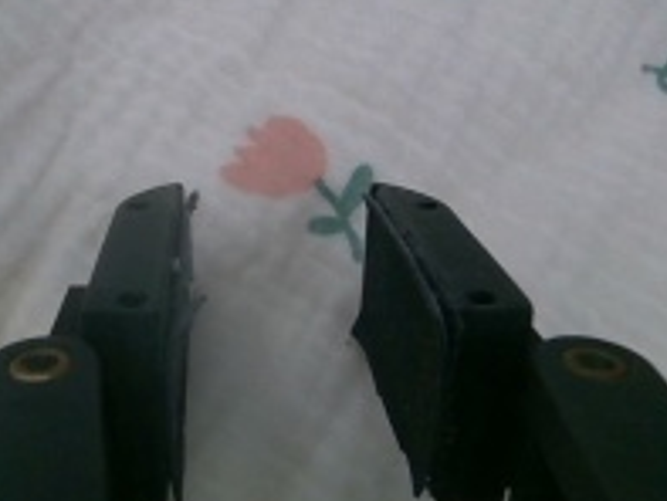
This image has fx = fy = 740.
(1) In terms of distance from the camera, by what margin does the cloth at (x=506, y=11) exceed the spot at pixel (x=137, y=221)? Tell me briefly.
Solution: 6.9 cm farther.
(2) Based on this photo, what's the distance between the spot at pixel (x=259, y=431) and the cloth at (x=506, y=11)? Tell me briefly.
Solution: Best guess: 10.0 cm.
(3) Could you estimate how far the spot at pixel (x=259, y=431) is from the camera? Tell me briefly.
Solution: Looks like 11.0 cm.
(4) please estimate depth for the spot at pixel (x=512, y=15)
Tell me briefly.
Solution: Its depth is about 15.6 cm.
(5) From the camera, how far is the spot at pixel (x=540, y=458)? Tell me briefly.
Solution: Roughly 7.5 cm from the viewpoint.
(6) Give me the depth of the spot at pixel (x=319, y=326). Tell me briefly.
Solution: I'd say 11.9 cm.
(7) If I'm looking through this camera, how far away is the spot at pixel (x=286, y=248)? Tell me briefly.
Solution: It's about 12.2 cm away.
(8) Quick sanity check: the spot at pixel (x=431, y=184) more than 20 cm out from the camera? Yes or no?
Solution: no
